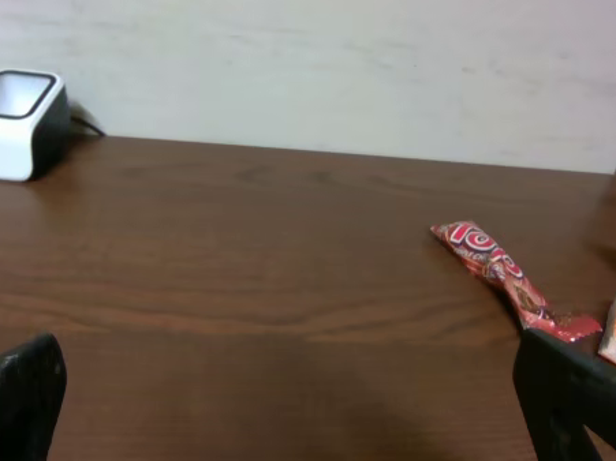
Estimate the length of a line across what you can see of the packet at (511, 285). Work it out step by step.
True size ≈ 16.2 cm
Endpoints: (435, 225), (578, 339)
Size in pixels = √((578 − 435)² + (339 − 225)²) = 183 px
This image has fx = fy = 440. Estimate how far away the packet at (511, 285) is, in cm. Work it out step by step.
Distance from the camera = focal length × true size ÷ size in pixels = 440 × 16.2 ÷ 183 = 39.0 cm
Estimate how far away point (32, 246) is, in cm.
37.9
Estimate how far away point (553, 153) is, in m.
0.634
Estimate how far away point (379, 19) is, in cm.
53.5
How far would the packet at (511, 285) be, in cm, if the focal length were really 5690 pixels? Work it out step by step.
Distance from the camera = focal length × true size ÷ size in pixels = 5690 × 16.2 ÷ 183 = 503.7 cm
